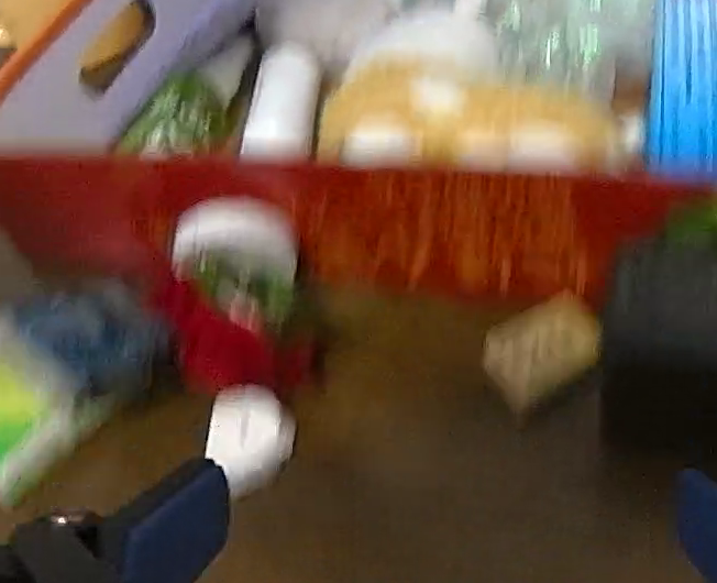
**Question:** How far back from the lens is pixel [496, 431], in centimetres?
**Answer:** 23.8 centimetres.

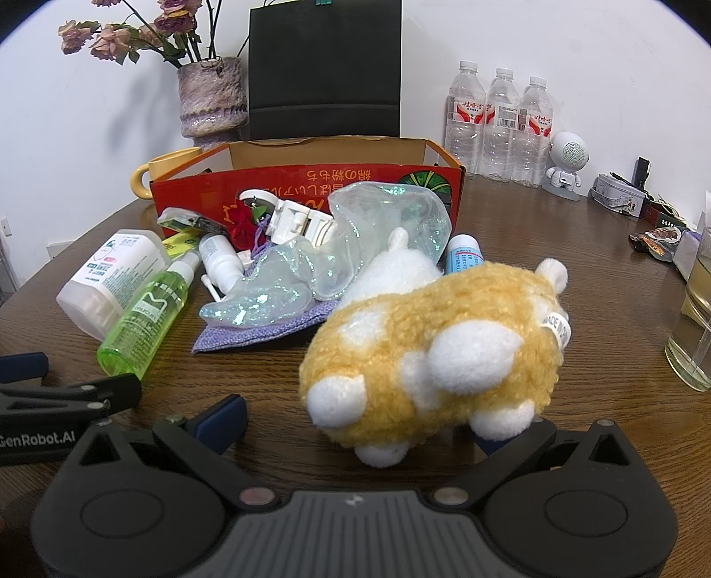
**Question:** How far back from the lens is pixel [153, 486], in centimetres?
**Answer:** 5.1 centimetres.

